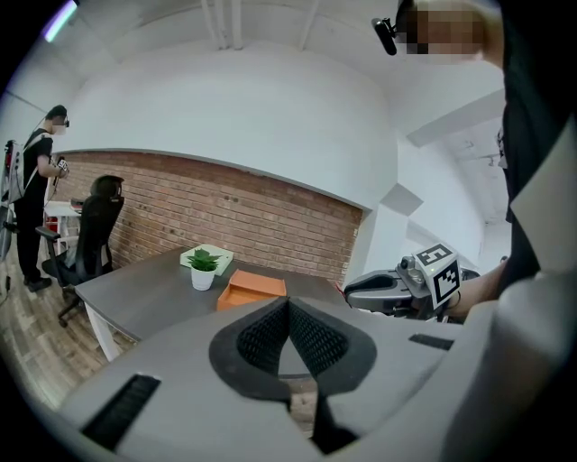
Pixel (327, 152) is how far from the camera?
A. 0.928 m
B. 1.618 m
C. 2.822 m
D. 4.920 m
A. 0.928 m
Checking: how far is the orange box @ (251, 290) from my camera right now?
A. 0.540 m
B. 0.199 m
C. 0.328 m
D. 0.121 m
A. 0.540 m
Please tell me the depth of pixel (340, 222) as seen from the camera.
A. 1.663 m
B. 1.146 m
B. 1.146 m
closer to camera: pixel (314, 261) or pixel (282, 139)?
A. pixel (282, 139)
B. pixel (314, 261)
A. pixel (282, 139)
